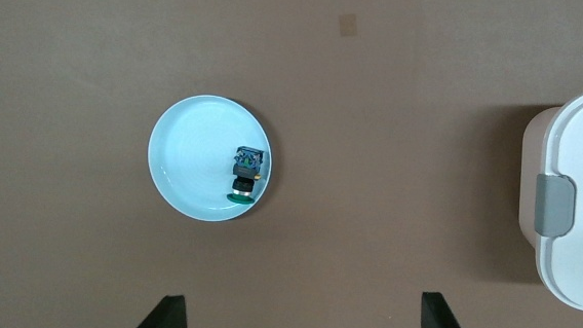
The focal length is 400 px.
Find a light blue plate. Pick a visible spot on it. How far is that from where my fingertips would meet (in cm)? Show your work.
Where the fingertips would meet: at (306, 301), depth ≈ 16.4 cm
Light blue plate: at (197, 136), depth ≈ 58.8 cm
Forward = object depth - fingertip depth = 58.8 - 16.4 = 42.4 cm
Right of the fingertips ≈ -18.8 cm
Down from the fingertips ≈ -8.3 cm
Distance = √(forward² + right² + down²) = √(42.4² + (-18.8)² + (-8.3)²) = 47.1 cm
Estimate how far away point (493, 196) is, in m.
0.562
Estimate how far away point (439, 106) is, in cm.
55.3
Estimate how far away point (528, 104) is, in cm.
54.1
